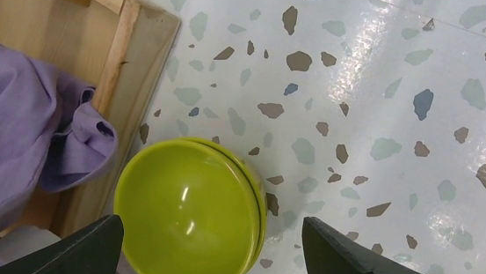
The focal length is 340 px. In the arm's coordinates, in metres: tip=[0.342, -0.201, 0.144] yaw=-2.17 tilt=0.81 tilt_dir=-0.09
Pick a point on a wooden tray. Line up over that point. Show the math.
Wooden tray: pixel (36, 2)
Where the gripper would land: (294, 173)
Error right in the picture: about -0.265 m
Error up in the picture: about 0.154 m
Picture right, in the arm's axes = (cos(yaw), sin(yaw)) = (cos(-2.17), sin(-2.17)) = (-0.564, -0.826)
Picture up, in the arm's axes = (-sin(yaw), cos(yaw)) = (0.826, -0.564)
Move = error right * picture right + error up * picture up = -0.265 * (-0.564, -0.826) + 0.154 * (0.826, -0.564) = (0.277, 0.132) m
Target = tip + move = (0.342, -0.201) + (0.277, 0.132) = (0.619, -0.069) m
Distance to move = sqrt(0.277^2 + 0.132^2) = 0.307 m
Lined up before the move (within 0.02 m)? 0.307 >= 0.02, so no
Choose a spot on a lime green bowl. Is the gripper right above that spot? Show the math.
Lime green bowl: pixel (186, 206)
Where the gripper would land: (294, 173)
Error right in the picture: about -0.076 m
Error up in the picture: about -0.027 m
Picture right, in the arm's axes = (cos(yaw), sin(yaw)) = (cos(-2.17), sin(-2.17)) = (-0.564, -0.826)
Picture up, in the arm's axes = (-sin(yaw), cos(yaw)) = (0.826, -0.564)
Move = error right * picture right + error up * picture up = -0.076 * (-0.564, -0.826) + (-0.027) * (0.826, -0.564) = (0.021, 0.078) m
Target = tip + move = (0.342, -0.201) + (0.021, 0.078) = (0.363, -0.123) m
Distance to move = sqrt(0.021^2 + 0.078^2) = 0.081 m
Lined up (within 0.02 m)? 0.081 >= 0.02, so no
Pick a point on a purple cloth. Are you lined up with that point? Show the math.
Purple cloth: pixel (23, 125)
Where the gripper would land: (294, 173)
Error right in the picture: about -0.178 m
Error up in the picture: about 0.036 m
Picture right, in the arm's axes = (cos(yaw), sin(yaw)) = (cos(-2.17), sin(-2.17)) = (-0.564, -0.826)
Picture up, in the arm's axes = (-sin(yaw), cos(yaw)) = (0.826, -0.564)
Move = error right * picture right + error up * picture up = -0.178 * (-0.564, -0.826) + 0.036 * (0.826, -0.564) = (0.130, 0.127) m
Target = tip + move = (0.342, -0.201) + (0.130, 0.127) = (0.472, -0.074) m
Distance to move = sqrt(0.130^2 + 0.127^2) = 0.182 m
Lined up (within 0.02 m)? 0.182 >= 0.02, so no
